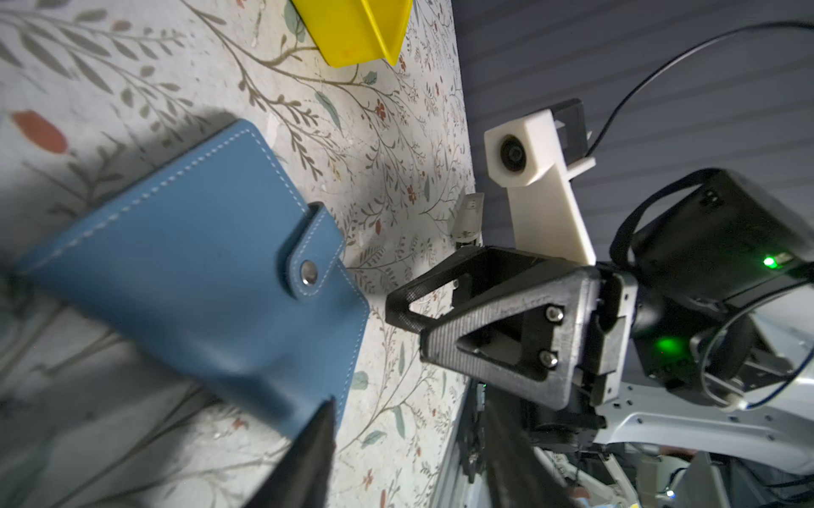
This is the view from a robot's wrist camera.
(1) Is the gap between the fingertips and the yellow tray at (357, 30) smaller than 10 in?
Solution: Yes.
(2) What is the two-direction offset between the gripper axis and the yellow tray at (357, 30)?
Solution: 1.0 in left / 4.6 in up.
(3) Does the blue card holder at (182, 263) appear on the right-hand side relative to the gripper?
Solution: No.
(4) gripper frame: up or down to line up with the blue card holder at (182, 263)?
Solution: Up.
